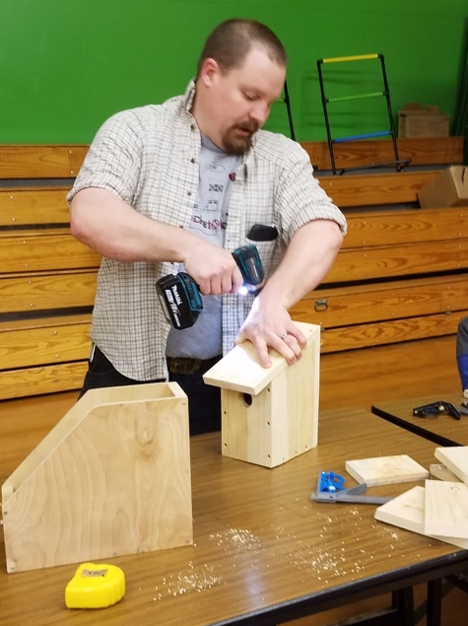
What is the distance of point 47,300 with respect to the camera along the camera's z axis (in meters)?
4.69

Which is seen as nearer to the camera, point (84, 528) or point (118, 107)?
point (84, 528)

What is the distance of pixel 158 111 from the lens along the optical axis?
6.44 ft

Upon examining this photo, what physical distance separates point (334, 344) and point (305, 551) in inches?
163

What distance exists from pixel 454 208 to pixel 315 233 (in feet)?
14.3

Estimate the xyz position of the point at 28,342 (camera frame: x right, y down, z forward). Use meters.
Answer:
(-1.19, 0.17, 4.40)

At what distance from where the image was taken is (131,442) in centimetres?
120

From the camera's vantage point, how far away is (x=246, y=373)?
1.57 m

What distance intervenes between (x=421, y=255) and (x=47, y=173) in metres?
2.81

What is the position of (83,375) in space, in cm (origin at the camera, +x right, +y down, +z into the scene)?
(-89, 37, 448)

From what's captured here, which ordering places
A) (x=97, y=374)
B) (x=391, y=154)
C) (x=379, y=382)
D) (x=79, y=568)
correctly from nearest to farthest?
(x=79, y=568), (x=97, y=374), (x=379, y=382), (x=391, y=154)

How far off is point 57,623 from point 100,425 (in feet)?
0.96

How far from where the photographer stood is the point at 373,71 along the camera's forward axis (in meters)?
6.87

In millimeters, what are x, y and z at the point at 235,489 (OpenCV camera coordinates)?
(4, 348, 1484)

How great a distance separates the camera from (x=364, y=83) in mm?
6863

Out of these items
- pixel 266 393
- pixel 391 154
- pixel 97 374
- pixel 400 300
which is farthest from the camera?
pixel 391 154

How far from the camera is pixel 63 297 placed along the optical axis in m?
4.73

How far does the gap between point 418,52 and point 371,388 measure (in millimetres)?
3966

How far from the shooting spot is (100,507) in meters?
1.20

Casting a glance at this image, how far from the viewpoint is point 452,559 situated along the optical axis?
1.21 m

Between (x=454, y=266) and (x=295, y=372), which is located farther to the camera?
(x=454, y=266)

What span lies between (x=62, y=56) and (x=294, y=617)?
5294mm
